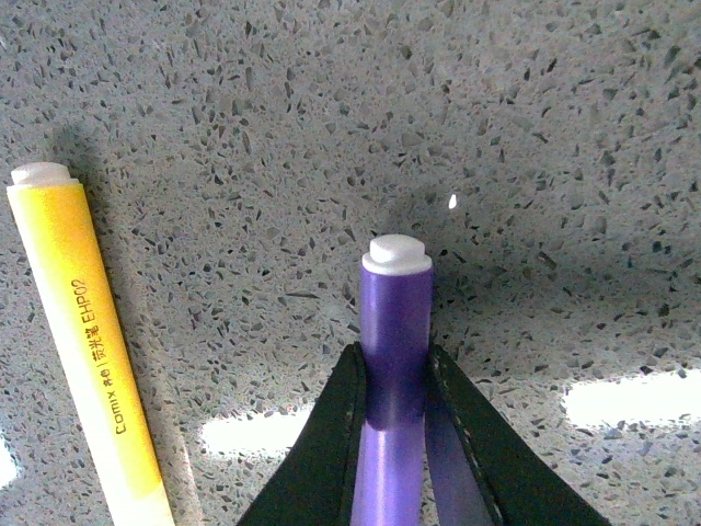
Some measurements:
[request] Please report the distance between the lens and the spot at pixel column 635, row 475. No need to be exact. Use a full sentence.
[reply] The range from the camera to the spot at pixel column 635, row 475 is 4 inches.
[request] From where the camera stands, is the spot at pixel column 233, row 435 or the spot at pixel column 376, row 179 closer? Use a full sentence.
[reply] The nearer to the camera, of the spot at pixel column 233, row 435 and the spot at pixel column 376, row 179, is the spot at pixel column 376, row 179.
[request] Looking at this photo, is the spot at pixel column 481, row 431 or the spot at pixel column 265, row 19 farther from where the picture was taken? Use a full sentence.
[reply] Comparing how far the spot at pixel column 481, row 431 and the spot at pixel column 265, row 19 are from the camera, the farther is the spot at pixel column 265, row 19.
